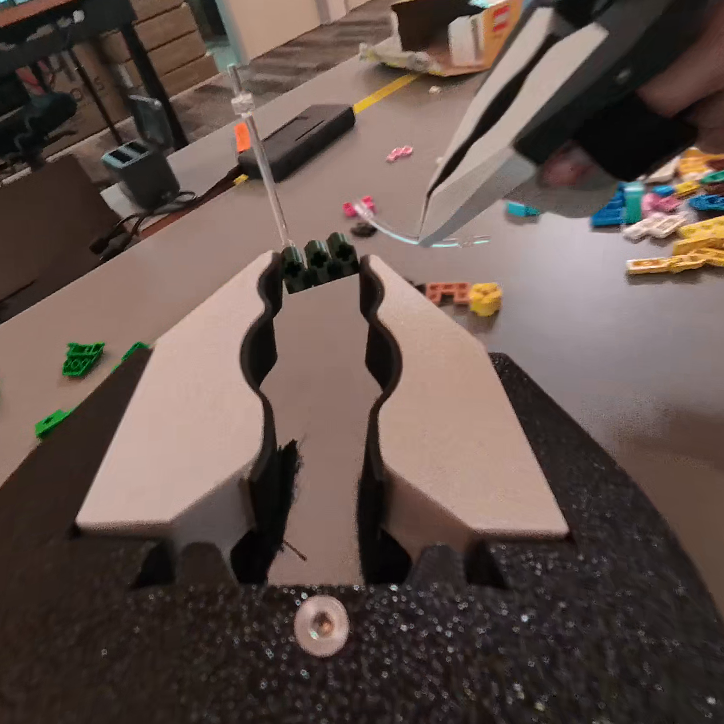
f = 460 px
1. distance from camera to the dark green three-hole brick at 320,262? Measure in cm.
13.6 cm
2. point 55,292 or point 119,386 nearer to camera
point 119,386
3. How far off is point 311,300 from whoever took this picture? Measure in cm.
29.3 cm
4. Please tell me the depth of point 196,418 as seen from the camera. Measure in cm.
7.8 cm
